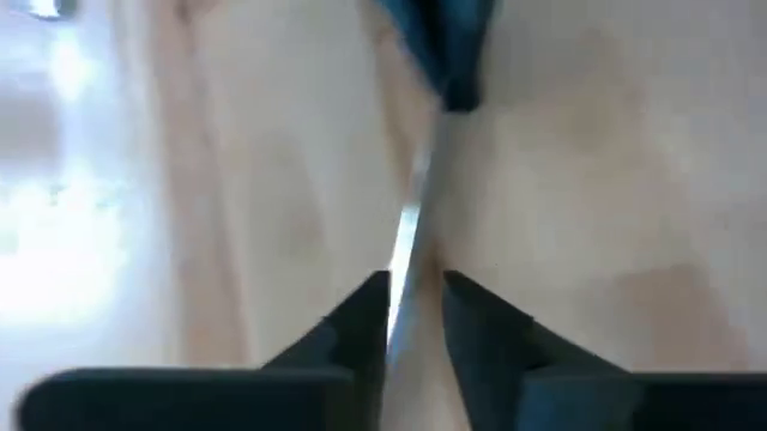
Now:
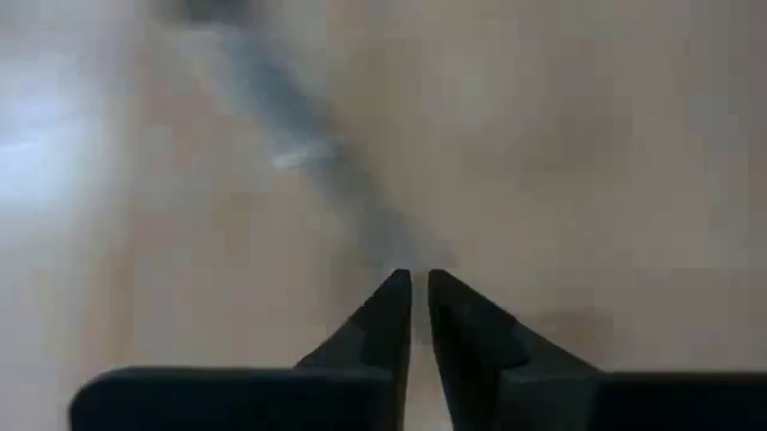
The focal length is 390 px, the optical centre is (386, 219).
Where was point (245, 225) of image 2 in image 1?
[302, 254]
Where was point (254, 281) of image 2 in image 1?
[324, 305]
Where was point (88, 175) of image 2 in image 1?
[143, 243]
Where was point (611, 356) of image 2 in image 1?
[695, 295]
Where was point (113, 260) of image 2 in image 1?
[184, 317]
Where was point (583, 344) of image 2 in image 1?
[662, 290]
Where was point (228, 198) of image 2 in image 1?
[280, 232]
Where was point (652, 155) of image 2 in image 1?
[679, 92]
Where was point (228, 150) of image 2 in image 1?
[269, 188]
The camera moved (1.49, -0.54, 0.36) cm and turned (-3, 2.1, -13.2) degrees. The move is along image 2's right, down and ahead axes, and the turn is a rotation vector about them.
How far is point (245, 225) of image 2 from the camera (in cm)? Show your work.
Match in image 1: (302, 254)
Lens distortion: small
With the camera's turn undone = (302, 254) rotated by (3, -2.1, 13.2) degrees = (284, 212)
Parallax in x = 284 - 245 = 39 px
Pixels from centre = 284 - 386 = -102 px
Depth = (focal length × move right - pixels from centre × move ahead) / parallax = (390 × 1.49 - (-102) × 0.36) / 39 = (581.1 - (-36.72)) / 39 = 617.82 / 39 = 15.8 cm
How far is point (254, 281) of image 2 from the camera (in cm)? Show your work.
Match in image 1: (324, 305)
Lens distortion: small
With the camera's turn undone = (324, 305) rotated by (3, -2.1, 13.2) degrees = (294, 267)
Parallax in x = 294 - 254 = 40 px
Pixels from centre = 294 - 386 = -92 px
Depth = (focal length × move right - pixels from centre × move ahead) / parallax = (390 × 1.49 - (-92) × 0.36) / 40 = (581.1 - (-33.12)) / 40 = 614.22 / 40 = 15.4 cm
